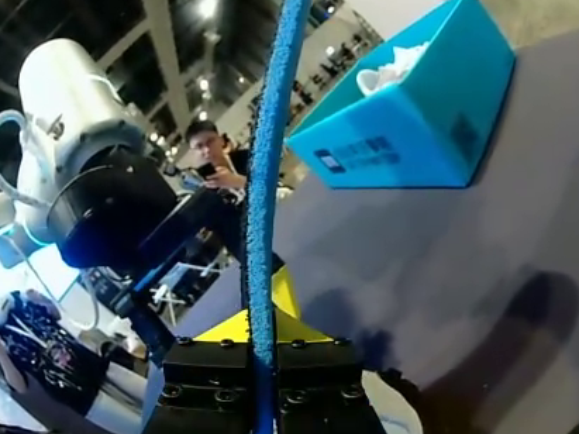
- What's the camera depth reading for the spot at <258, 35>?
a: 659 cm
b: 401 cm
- a
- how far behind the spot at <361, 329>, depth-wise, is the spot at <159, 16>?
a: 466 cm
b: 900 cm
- a
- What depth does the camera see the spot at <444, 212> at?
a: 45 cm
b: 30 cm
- b
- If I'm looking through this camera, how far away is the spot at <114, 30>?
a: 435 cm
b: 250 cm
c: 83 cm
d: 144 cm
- a
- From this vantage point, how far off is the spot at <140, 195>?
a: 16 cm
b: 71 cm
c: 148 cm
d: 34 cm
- a
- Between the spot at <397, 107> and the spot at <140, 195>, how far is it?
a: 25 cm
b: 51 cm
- a
